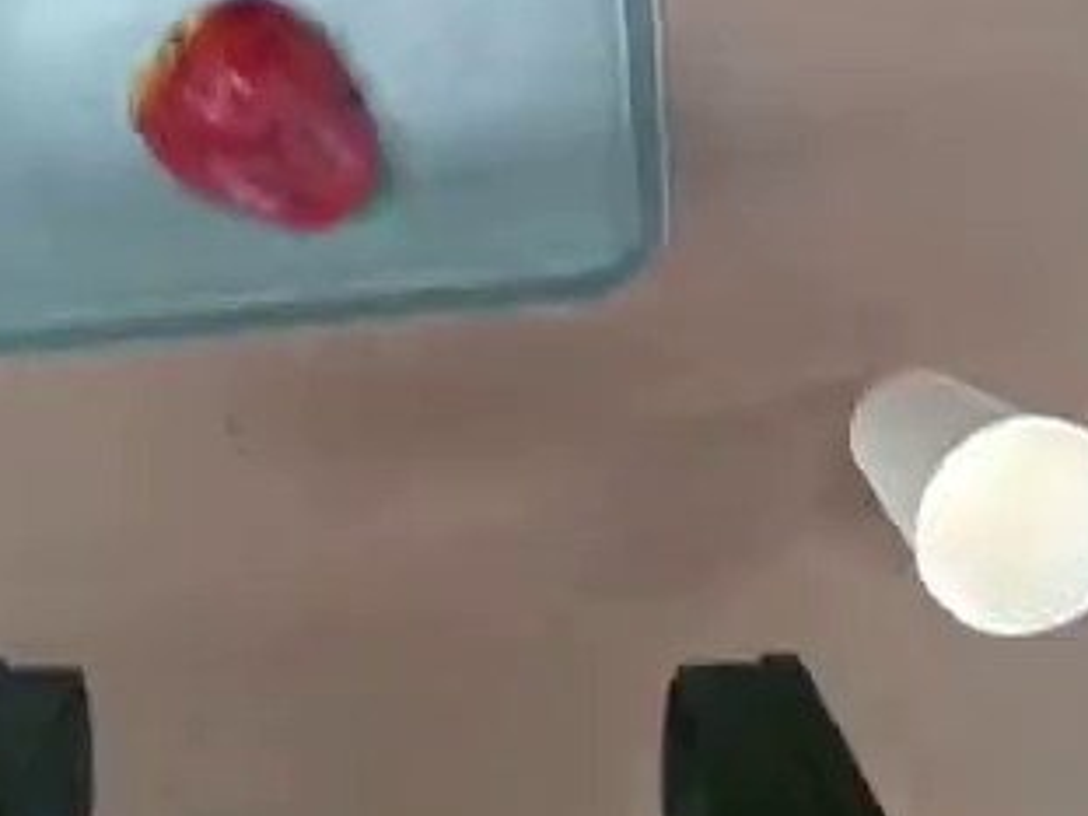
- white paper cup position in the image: (998,509)
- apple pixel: (257,110)
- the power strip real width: Not in this picture
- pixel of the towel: Not found
